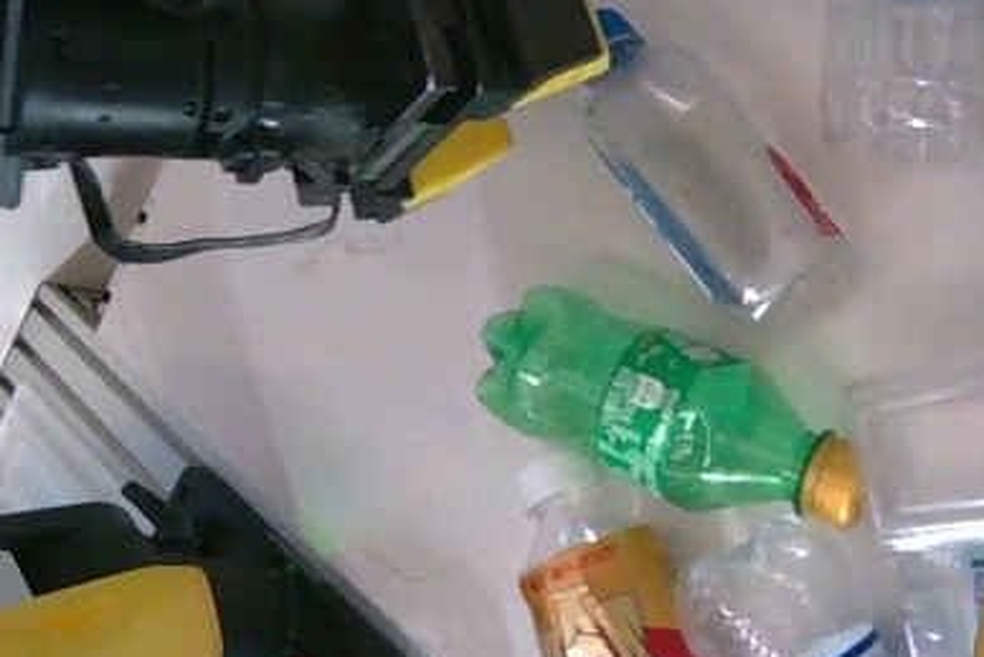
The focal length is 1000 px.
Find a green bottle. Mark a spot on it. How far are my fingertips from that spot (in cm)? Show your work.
Where the fingertips would meet: pixel (597, 620), depth ≈ 9.4 cm
Green bottle: pixel (675, 414), depth ≈ 35.2 cm
Ahead = object depth − fingertip depth = 35.2 − 9.4 = 25.8 cm
Right of the fingertips ≈ 3.1 cm
Down from the fingertips ≈ 2.0 cm
Total distance = √(ahead² + right² + down²) = √(25.8² + 3.1² + 2.0²) = 26.1 cm
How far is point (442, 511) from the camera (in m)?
0.47
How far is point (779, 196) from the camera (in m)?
0.38
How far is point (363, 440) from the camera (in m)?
0.50
